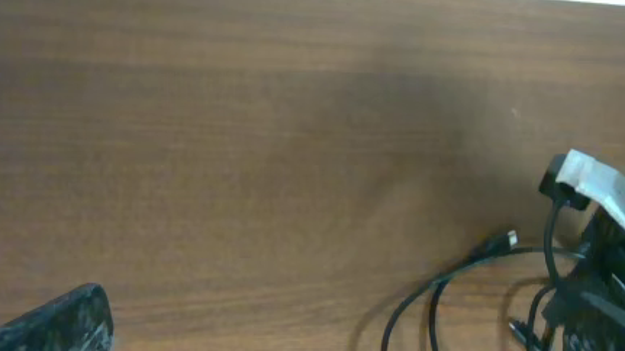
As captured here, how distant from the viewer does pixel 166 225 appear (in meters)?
0.446

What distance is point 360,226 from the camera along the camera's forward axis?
466 millimetres

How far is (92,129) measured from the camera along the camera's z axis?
47.9 cm

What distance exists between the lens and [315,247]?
45.2cm

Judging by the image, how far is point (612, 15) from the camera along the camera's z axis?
649 millimetres

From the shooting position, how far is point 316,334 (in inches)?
16.51

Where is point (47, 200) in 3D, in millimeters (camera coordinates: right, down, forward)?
(-239, 22, 444)

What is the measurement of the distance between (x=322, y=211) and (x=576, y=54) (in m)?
0.423

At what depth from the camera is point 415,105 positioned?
1.764ft

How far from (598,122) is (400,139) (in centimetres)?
26.4

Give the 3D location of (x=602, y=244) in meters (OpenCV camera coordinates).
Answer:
(0.228, 0.054, 0.355)

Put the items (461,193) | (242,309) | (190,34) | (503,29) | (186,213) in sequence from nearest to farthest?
(242,309)
(186,213)
(461,193)
(190,34)
(503,29)

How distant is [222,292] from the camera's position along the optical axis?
0.426m

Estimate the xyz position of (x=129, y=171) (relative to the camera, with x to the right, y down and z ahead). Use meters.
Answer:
(-0.174, -0.004, 0.465)

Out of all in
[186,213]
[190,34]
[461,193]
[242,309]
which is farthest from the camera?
[190,34]

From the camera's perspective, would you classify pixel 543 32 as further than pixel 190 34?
Yes

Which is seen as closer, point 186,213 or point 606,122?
point 186,213

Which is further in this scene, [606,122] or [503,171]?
[606,122]

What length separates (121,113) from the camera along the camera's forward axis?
490mm

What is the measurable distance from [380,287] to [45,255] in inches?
11.61

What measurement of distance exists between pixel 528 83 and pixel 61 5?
0.563 metres

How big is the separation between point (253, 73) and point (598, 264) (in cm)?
38.6

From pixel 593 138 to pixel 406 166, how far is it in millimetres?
249
